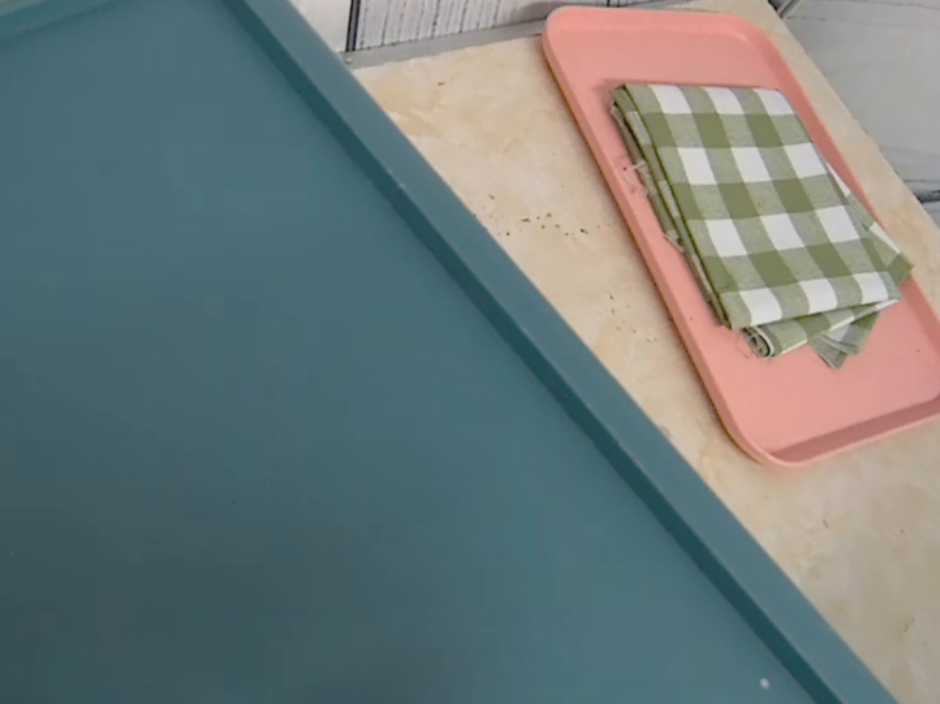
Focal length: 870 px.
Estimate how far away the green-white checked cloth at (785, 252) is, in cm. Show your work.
True span ≈ 19.6 cm
Opposite edges: (660, 85), (857, 348)
Span in pixels = √((857 − 660)² + (348 − 85)²) = 329 px
Depth = focal length × true span ÷ span in pixels = 870 × 19.6 ÷ 329 = 51.8 cm
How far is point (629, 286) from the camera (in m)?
0.500
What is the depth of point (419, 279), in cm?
14.9
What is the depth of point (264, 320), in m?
0.135
